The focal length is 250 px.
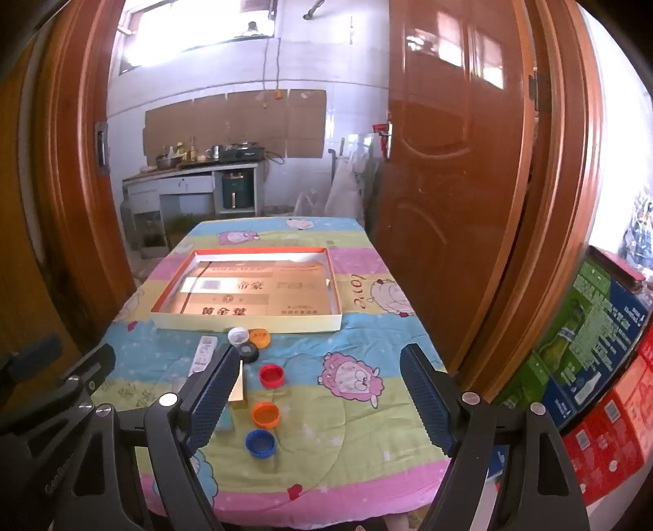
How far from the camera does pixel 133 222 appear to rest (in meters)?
1.727

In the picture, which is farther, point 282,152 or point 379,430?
point 282,152

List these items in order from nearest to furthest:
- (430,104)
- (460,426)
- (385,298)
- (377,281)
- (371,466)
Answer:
(460,426)
(371,466)
(385,298)
(377,281)
(430,104)

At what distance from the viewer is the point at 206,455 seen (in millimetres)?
191

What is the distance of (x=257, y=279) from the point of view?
1.530 feet

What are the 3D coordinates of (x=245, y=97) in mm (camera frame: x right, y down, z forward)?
(-678, -1617, 1731)

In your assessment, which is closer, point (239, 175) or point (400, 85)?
point (400, 85)

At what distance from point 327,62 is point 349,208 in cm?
146.8

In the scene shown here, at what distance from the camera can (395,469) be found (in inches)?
7.49

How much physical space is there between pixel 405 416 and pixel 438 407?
0.708 ft

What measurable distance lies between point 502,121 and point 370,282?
1.617 feet

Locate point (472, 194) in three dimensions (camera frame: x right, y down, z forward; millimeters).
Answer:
(393, -223, 548)

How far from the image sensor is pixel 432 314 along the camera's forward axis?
2.608 feet

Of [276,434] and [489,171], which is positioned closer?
[276,434]

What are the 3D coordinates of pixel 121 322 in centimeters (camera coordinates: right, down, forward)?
(-35.2, 7.4, 33.7)

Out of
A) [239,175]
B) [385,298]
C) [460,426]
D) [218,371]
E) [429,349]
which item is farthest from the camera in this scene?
[239,175]

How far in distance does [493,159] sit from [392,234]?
2.252 ft

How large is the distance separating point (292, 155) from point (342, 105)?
0.660 m

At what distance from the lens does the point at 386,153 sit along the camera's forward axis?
107.8 centimetres

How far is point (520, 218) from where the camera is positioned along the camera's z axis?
17.04 inches

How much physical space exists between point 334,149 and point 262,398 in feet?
7.349

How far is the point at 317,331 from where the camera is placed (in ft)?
1.180

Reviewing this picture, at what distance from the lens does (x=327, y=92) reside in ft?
5.853
